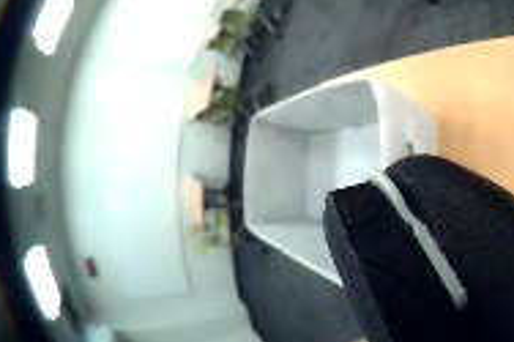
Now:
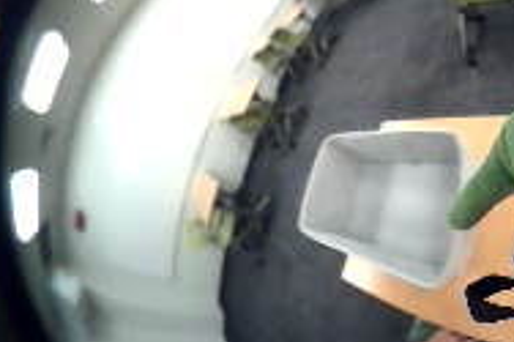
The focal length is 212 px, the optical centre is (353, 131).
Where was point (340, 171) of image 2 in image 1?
[279, 151]
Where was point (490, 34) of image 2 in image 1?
out of view
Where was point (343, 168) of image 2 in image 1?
[282, 147]
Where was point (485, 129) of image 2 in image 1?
[433, 72]
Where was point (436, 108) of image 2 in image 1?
[400, 56]
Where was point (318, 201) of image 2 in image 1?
[261, 190]
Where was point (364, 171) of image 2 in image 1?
[311, 144]
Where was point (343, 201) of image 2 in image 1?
[292, 185]
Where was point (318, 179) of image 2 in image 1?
[256, 168]
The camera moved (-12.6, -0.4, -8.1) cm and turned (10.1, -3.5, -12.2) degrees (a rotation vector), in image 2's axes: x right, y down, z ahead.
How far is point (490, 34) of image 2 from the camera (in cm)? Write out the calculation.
Match in image 1: out of view, so can't triangulate
Depth ≈ 139.8 cm
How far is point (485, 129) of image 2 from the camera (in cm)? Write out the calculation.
Match in image 1: (433, 72)
Lens distortion: too large to triangulate
Depth ≈ 44.3 cm
